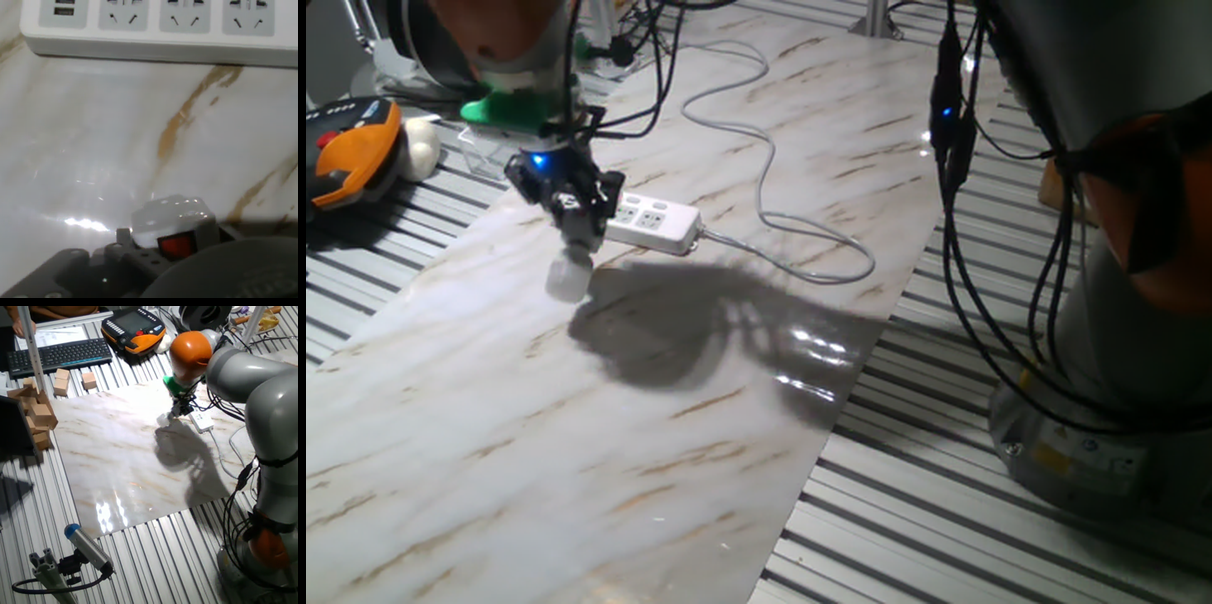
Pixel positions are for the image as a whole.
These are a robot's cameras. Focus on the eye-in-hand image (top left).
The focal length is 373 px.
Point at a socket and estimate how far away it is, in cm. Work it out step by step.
Position in the image: (178, 29)
Opposite edges: (160, 16), (209, 16)
Size in pixels = 209 − 160 = 49 px
Physical size ≈ 3.3 cm
Distance = focal length × physical size / size in pixels = 373 × 3.3 / 49 = 25.1 cm
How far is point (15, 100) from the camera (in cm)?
28.6
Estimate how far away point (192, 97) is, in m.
0.276
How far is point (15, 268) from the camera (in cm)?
26.1
